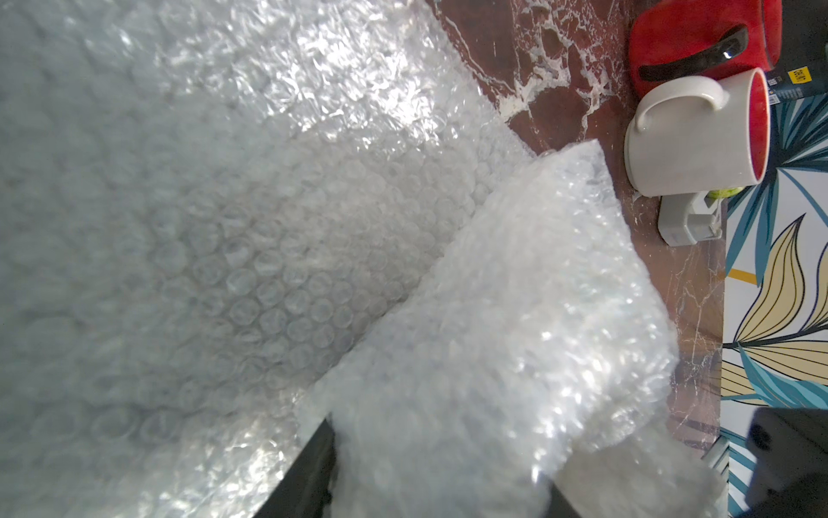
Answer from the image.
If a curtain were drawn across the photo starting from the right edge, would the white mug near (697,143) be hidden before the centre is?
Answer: yes
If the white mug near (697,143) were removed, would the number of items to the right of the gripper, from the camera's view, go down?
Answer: yes
